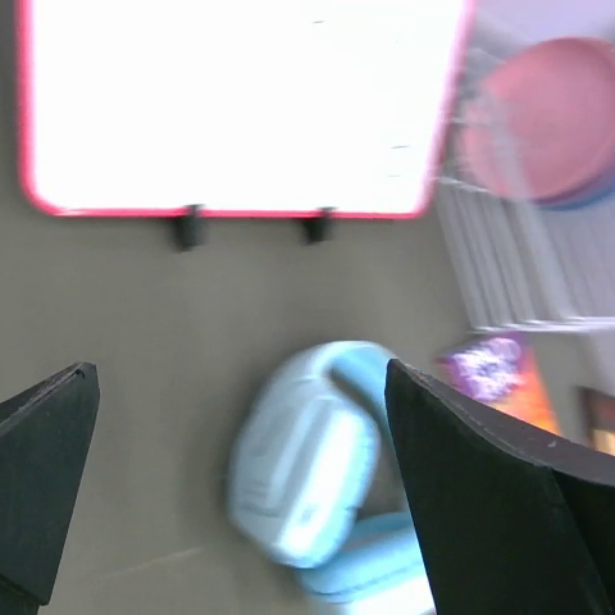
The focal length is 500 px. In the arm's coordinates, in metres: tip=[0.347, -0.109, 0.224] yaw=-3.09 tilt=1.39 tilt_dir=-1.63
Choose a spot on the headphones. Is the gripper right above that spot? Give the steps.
Headphones: pixel (315, 429)
Going straight down, the gripper lands at: (61, 470)
Error right in the image ≈ 0.127 m
Error up in the image ≈ 0.025 m
Image right, in the arm's axes = (cos(yaw), sin(yaw)) = (cos(-3.09), sin(-3.09)) = (-0.999, -0.052)
Image up, in the arm's axes = (-sin(yaw), cos(yaw)) = (0.052, -0.999)
Move = error right × image right + error up × image up = 0.127 × (-0.999, -0.052) + 0.025 × (0.052, -0.999) = (-0.126, -0.032) m
Goal = tip + move = (0.347, -0.109) + (-0.126, -0.032) = (0.221, -0.141) m
Length of the move = √((-0.126)² + (-0.032)²) = 0.130 m
Lined up (within 0.02 m)? 0.130 ≥ 0.02, so no
